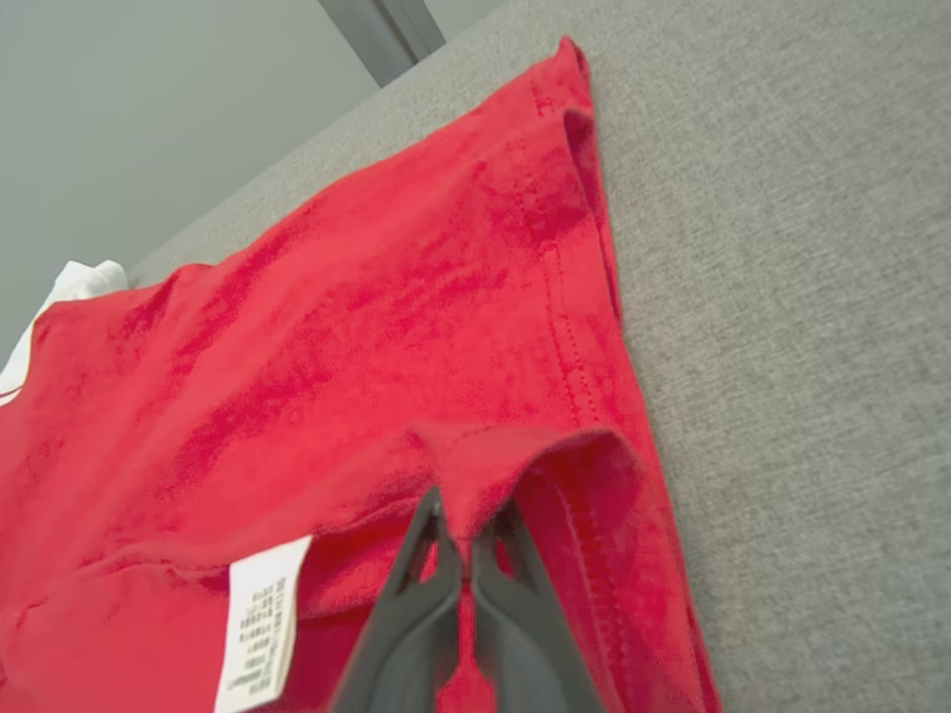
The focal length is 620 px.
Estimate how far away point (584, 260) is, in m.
0.17
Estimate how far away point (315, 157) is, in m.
0.31
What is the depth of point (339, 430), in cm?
18.4
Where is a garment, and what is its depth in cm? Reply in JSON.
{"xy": [385, 360], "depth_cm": 18.7}
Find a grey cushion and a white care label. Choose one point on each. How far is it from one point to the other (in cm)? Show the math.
Grey cushion: pixel (928, 186), depth ≈ 13.5 cm
White care label: pixel (261, 621), depth ≈ 12.2 cm
Gap in the image plane ≈ 17.0 cm
Depth gap = 13.5 - 12.2 = 1.3 cm
Total distance = sqrt(gap in the image plane^2 + depth gap^2) = sqrt(17.0^2 + 1.3^2) = 17.0 cm
